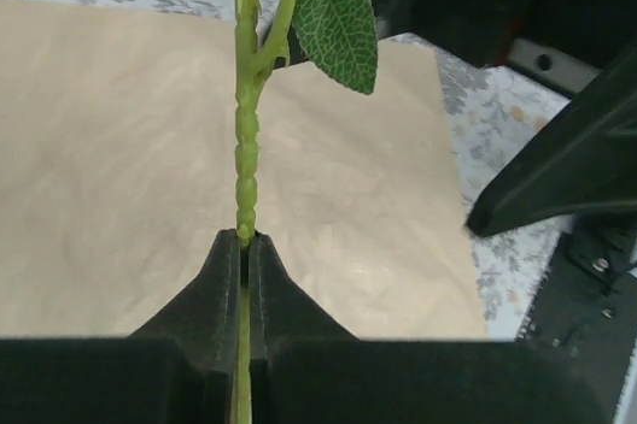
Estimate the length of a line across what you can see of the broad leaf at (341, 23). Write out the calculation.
Real size ≈ 1.7 cm
Edge pixels: (296, 28), (374, 20)
Size in pixels = √((374 − 296)² + (28 − 20)²) = 78 px
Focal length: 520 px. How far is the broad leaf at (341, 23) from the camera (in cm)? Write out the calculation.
Distance from the camera = focal length × real size ÷ size in pixels = 520 × 1.7 ÷ 78 = 11.3 cm
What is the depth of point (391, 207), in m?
0.561
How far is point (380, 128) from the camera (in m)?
0.601
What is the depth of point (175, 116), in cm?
55.0
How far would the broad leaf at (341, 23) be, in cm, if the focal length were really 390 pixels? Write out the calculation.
Distance from the camera = focal length × real size ÷ size in pixels = 390 × 1.7 ÷ 78 = 8.5 cm
